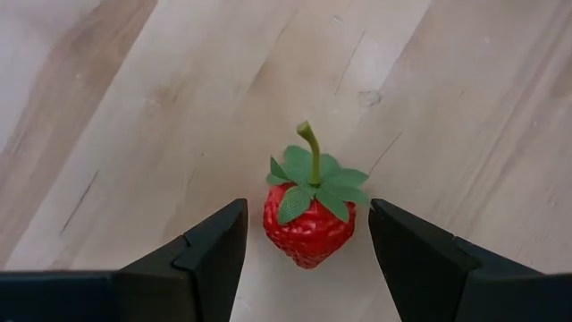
(1) The spot at (162, 216) — depth?
Solution: 11.1 cm
(2) Report the depth value at the spot at (294, 290).
Solution: 11.8 cm
(3) Can you tell if the spot at (388, 53) is more than 30 cm away from the camera? (Y/N)
Solution: N
(4) Compute the depth of the spot at (210, 80) in camera coordinates.
Solution: 10.9 cm
